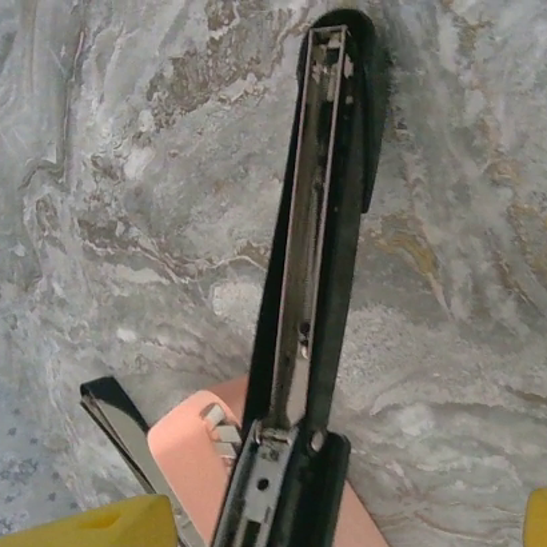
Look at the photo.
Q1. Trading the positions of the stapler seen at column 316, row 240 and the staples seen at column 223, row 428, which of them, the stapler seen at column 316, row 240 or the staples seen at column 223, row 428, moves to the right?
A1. the staples

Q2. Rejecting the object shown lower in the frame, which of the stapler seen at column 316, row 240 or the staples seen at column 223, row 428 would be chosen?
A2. the stapler

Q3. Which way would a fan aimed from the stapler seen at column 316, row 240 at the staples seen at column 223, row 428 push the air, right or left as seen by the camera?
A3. left

